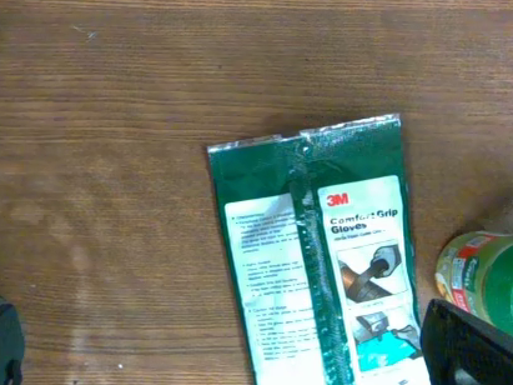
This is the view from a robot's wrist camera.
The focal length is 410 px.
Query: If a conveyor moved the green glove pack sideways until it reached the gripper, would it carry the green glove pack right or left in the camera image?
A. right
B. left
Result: B
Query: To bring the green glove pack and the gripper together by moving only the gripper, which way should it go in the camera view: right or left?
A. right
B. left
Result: A
